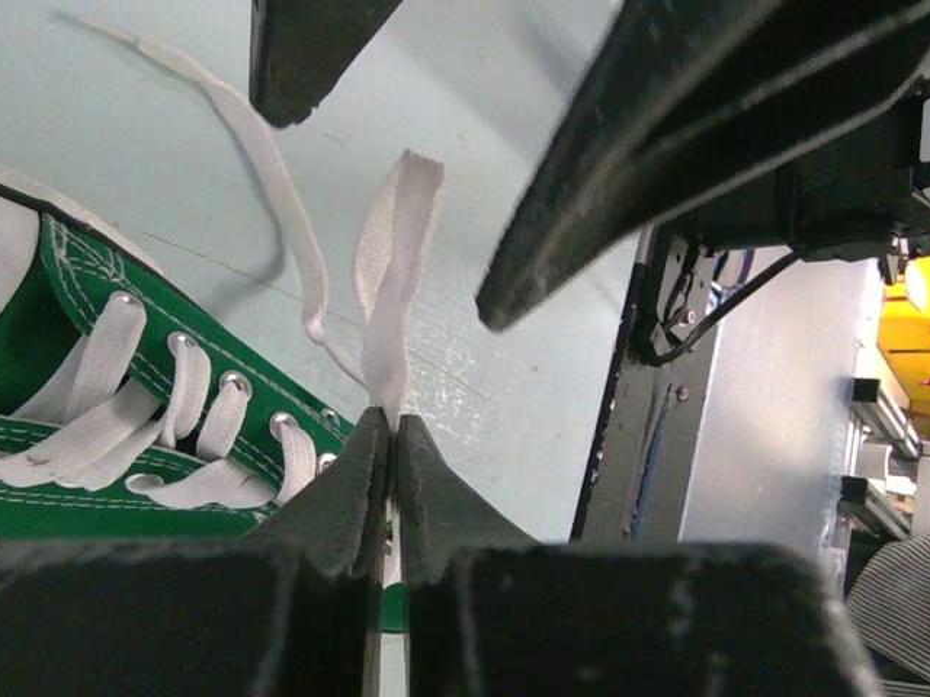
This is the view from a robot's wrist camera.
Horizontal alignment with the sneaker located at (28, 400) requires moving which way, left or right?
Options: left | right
left
